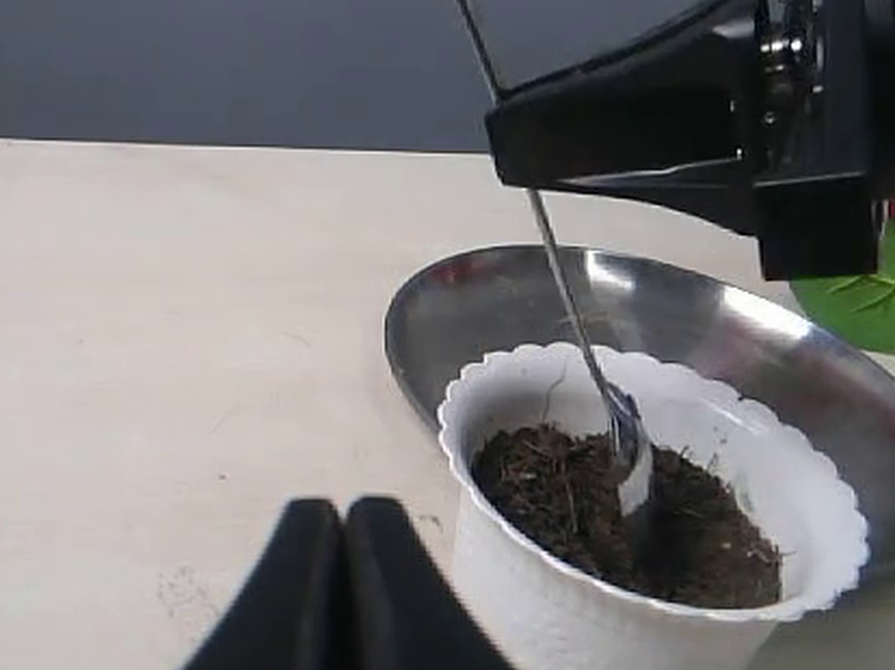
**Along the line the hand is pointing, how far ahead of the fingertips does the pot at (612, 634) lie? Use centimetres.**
14.7 cm

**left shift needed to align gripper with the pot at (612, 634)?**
no

